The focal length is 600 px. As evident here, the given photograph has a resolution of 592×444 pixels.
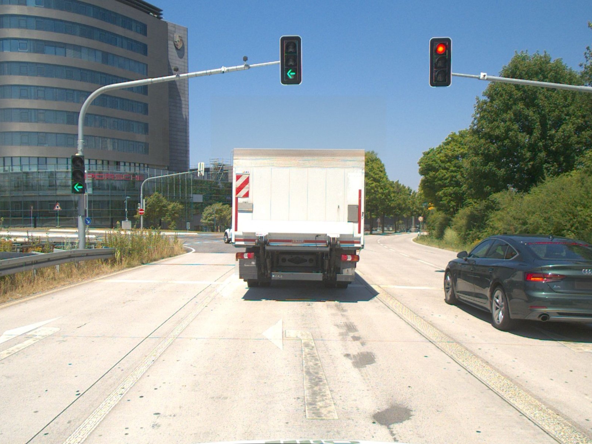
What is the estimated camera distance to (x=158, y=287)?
13.7 metres

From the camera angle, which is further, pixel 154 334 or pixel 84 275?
pixel 84 275

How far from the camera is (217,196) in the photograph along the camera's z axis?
10.9 metres

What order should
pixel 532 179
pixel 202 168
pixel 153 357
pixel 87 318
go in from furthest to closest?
pixel 202 168 → pixel 532 179 → pixel 87 318 → pixel 153 357

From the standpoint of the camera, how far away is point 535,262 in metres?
8.58

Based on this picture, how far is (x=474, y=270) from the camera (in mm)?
10435

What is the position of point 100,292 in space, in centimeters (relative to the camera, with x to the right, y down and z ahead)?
(-417, 143, 1267)

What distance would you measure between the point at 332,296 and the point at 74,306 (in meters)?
5.02

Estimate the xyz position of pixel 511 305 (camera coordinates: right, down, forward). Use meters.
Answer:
(3.14, 1.17, 8.81)

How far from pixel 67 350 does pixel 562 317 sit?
253 inches

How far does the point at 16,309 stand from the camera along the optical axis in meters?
10.1

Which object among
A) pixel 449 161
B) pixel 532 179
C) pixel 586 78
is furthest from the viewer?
pixel 449 161

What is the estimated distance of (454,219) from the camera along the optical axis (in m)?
55.6

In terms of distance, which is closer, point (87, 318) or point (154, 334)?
point (154, 334)

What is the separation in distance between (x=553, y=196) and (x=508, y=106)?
1388cm

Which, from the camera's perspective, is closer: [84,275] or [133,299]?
[133,299]

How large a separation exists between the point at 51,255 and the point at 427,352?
1265 cm

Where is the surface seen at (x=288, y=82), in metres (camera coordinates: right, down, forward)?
(-0.23, -3.97, 17.87)

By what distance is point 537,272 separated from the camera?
843 cm

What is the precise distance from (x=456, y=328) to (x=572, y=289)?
1671 mm

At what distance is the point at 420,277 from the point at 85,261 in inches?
379

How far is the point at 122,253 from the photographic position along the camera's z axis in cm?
1934

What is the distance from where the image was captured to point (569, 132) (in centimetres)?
4053
